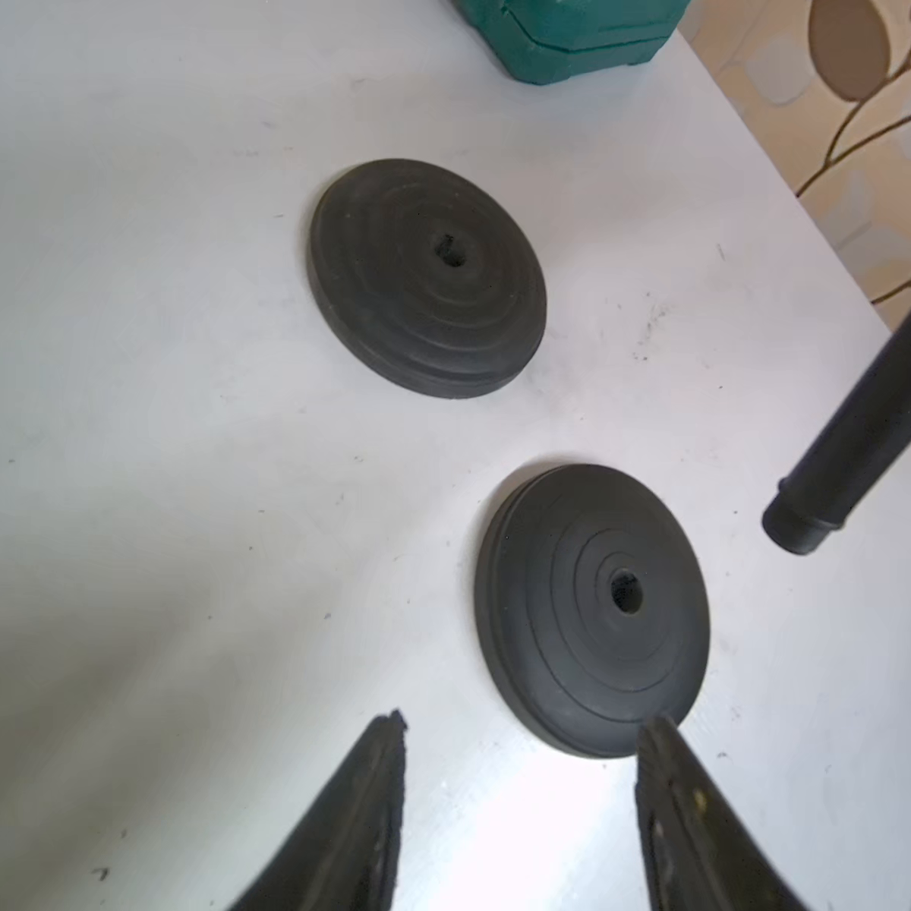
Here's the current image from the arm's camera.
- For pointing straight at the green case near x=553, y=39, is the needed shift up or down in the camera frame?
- up
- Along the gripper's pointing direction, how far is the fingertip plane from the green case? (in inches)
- 12.4 inches
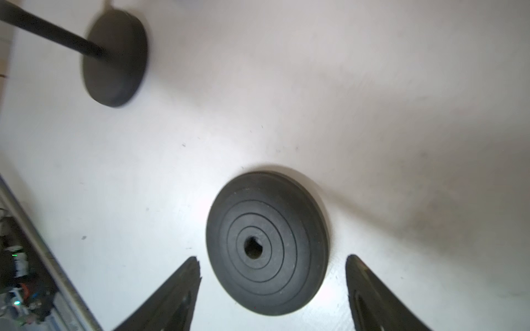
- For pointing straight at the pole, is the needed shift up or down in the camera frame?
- up
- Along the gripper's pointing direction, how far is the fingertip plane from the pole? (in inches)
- 6.8 inches
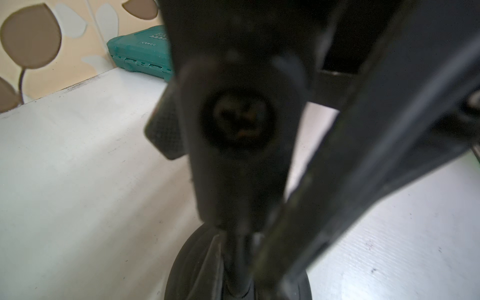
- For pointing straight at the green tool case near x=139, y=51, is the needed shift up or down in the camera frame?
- up
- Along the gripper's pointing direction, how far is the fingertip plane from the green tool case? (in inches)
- 13.6 inches
